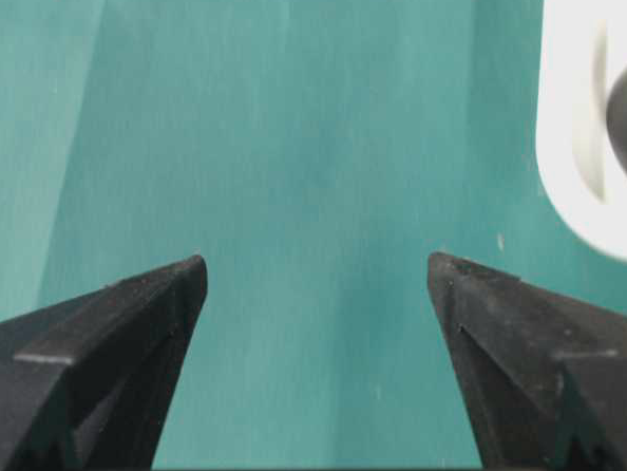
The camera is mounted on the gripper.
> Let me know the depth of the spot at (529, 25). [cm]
~27.0cm.
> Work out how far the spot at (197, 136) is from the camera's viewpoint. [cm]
~24.5cm.
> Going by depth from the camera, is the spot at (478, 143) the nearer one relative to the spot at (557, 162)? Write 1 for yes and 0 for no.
0
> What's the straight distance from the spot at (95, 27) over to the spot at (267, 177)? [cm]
~8.4cm.
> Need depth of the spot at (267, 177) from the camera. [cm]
~24.4cm.
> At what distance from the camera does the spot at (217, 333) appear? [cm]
~22.9cm.
